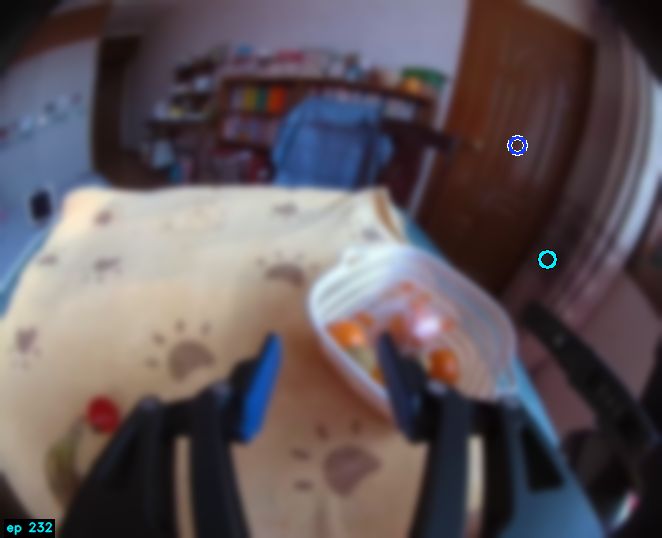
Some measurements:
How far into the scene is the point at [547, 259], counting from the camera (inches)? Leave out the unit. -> 36.0
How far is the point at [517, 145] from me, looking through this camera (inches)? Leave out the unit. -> 38.7
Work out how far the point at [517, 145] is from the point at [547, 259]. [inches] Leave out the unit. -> 25.2
